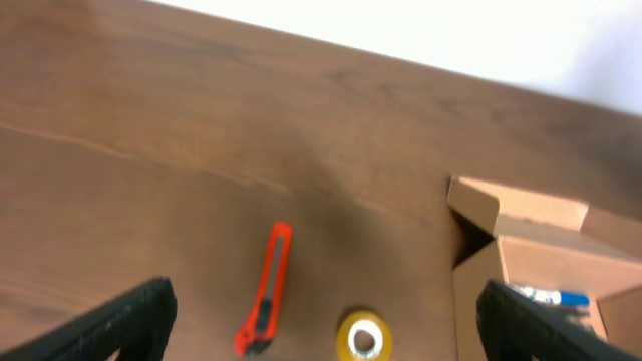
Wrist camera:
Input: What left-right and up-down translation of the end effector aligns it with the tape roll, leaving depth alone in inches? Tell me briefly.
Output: Slide 2 inches right and 8 inches down.
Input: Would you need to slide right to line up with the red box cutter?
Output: Nope
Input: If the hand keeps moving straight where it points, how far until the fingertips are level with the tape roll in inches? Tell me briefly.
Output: 7 inches more.
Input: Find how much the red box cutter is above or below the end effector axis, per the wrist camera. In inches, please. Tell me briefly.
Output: Jog 9 inches down.
